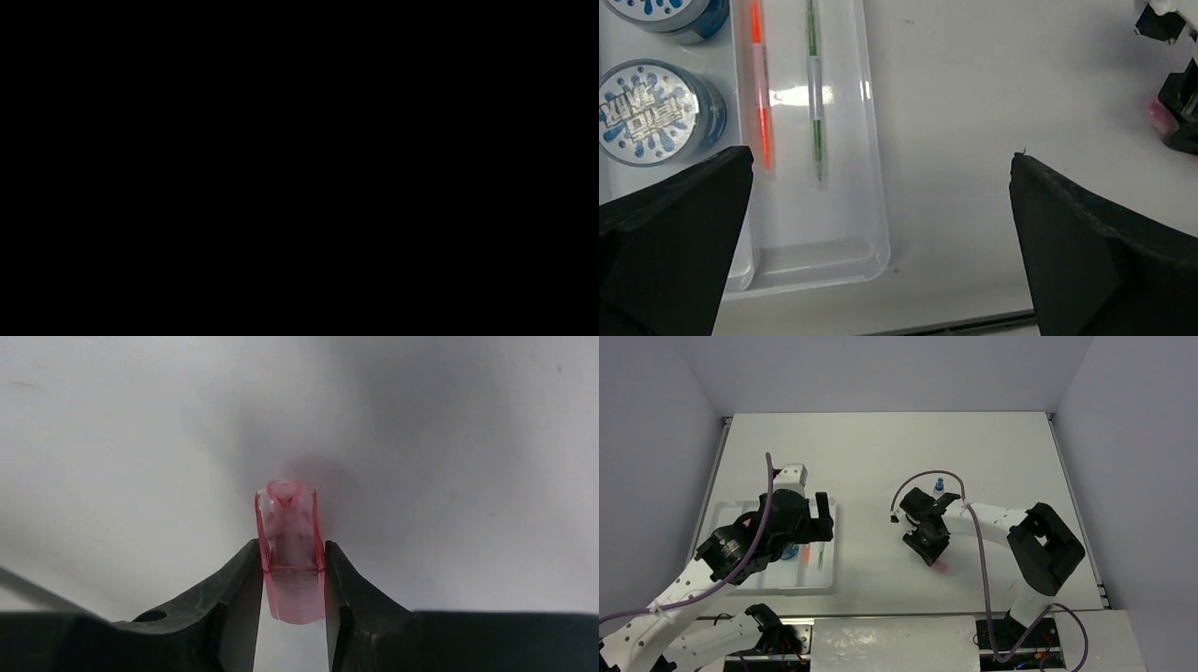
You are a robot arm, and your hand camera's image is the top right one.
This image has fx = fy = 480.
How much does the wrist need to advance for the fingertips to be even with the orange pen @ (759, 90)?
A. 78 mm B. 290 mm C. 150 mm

C. 150 mm

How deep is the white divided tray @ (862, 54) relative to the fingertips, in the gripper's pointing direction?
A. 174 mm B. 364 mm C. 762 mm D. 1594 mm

A. 174 mm

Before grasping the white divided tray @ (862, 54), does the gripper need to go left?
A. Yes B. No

A. Yes

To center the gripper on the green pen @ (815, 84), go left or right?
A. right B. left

B. left

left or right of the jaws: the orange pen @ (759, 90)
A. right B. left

B. left

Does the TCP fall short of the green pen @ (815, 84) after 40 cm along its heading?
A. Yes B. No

B. No

